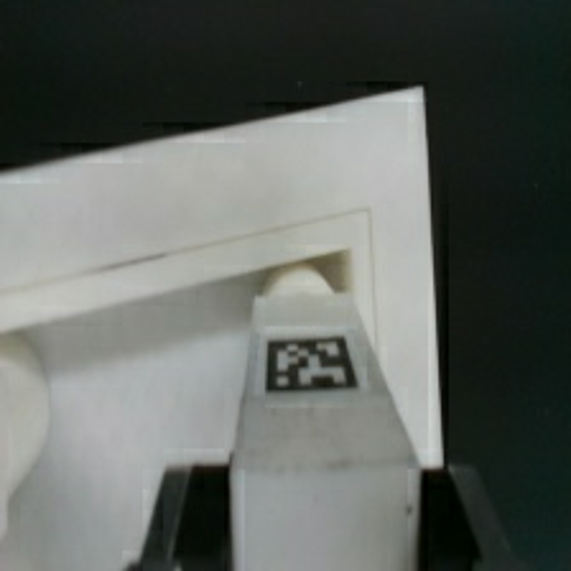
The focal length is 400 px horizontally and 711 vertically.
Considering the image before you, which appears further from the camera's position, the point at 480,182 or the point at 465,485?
the point at 480,182

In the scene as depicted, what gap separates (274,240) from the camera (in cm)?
13.5

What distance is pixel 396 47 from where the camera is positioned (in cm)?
16.2

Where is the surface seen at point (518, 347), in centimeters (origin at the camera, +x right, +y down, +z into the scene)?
(9.9, 1.6, 17.4)

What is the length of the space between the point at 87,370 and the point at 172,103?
0.07m

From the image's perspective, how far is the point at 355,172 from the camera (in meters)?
0.14

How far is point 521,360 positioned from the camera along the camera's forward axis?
0.574 feet

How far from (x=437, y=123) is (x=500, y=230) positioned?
3.8cm

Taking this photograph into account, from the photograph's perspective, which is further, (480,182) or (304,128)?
(480,182)

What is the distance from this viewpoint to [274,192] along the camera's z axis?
13.3 cm

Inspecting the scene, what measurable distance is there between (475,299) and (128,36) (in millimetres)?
152

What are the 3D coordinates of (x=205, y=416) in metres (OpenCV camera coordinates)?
(-0.035, 0.031, 0.165)

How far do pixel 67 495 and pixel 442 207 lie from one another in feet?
0.55

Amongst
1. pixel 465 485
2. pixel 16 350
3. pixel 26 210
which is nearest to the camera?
pixel 465 485

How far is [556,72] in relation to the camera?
167 mm

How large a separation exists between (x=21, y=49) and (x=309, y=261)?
0.386ft

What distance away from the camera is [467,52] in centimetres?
16.4

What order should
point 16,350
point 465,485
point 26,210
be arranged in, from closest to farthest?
point 465,485, point 26,210, point 16,350

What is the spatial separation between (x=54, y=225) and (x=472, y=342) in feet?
0.53

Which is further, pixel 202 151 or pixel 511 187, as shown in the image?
pixel 511 187

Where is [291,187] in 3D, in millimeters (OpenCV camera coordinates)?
(1, -17, 134)

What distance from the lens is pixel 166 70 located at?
15.6cm

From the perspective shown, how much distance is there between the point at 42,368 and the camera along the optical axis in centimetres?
15.8
